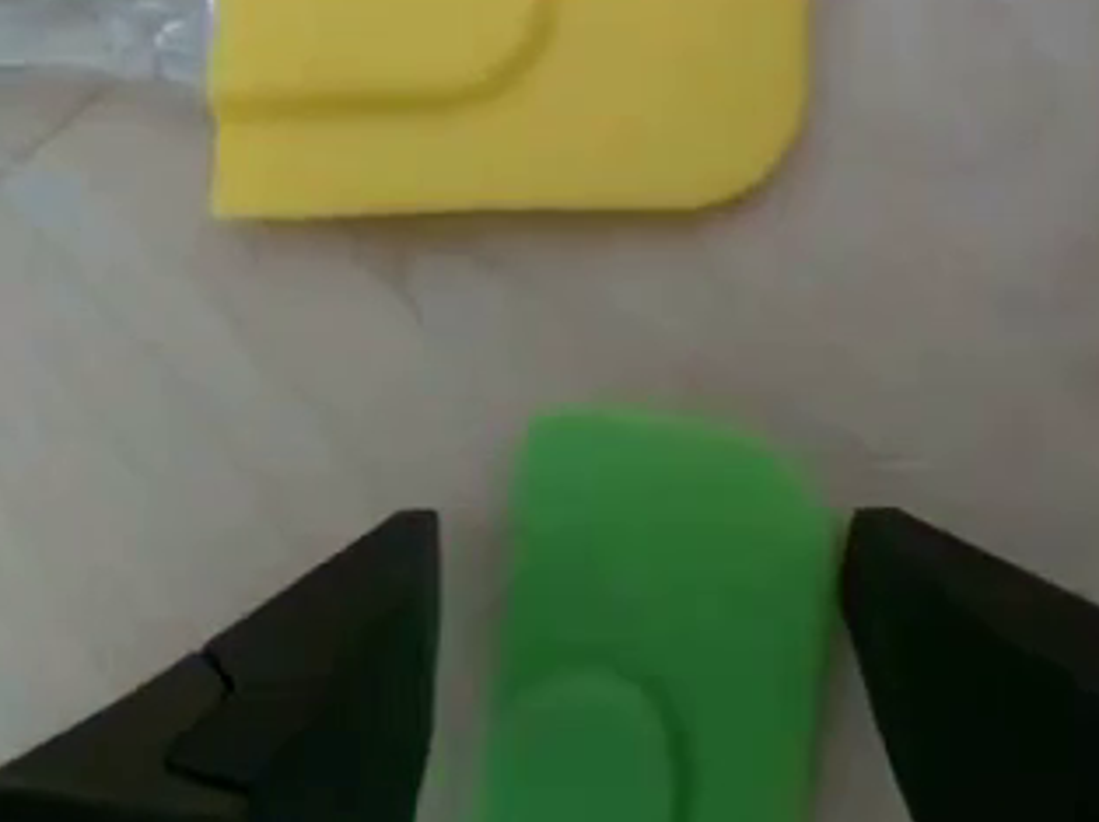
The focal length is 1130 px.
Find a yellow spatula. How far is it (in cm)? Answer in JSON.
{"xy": [502, 57], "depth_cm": 11.6}
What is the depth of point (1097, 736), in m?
0.07
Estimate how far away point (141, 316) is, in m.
0.13
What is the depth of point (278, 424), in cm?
12.3
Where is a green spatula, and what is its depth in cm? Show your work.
Location: (673, 652)
Edge pixels: (496, 690), (812, 734)
Size in the image = sqrt((812 - 496)^2 + (734 - 690)^2) = 319 px
Real size: about 3.2 cm
Distance from the camera = focal length * real size / size in the image = 1130 * 3.2 / 319 = 11.3 cm
